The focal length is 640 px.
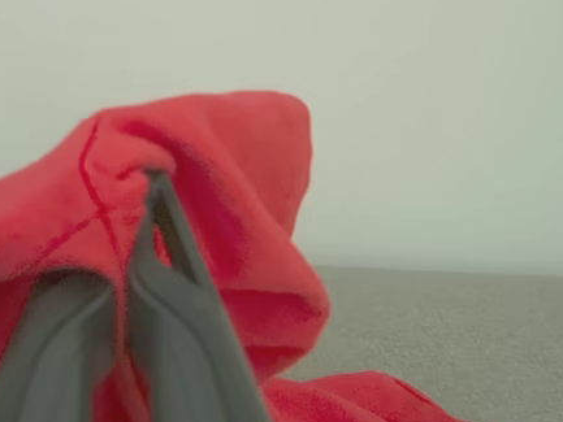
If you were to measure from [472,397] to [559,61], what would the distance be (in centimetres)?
29.8

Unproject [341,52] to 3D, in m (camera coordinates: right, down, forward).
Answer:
(0.047, -0.131, 0.559)

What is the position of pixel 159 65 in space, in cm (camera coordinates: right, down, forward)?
(-10.0, -12.3, 53.5)

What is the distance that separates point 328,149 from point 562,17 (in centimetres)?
20.4

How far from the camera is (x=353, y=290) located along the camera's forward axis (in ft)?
1.825

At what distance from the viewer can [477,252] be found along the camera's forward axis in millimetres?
689

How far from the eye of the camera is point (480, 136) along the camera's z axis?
0.623 m

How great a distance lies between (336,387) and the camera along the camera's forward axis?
1.256 feet

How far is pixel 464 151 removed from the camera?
2.063 feet

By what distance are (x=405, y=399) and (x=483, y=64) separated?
313mm

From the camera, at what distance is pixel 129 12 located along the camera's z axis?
1.663 ft

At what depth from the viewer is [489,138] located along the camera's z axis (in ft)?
2.049

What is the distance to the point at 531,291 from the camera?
23.66 inches

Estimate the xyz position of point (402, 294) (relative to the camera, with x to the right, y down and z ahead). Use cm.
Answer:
(8.9, 6.4, 55.8)

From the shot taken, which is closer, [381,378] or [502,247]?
[381,378]

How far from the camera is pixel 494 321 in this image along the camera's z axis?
0.542 m

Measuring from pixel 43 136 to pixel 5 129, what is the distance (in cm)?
3.5

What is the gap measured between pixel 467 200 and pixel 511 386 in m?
0.223

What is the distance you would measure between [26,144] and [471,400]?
1.279ft
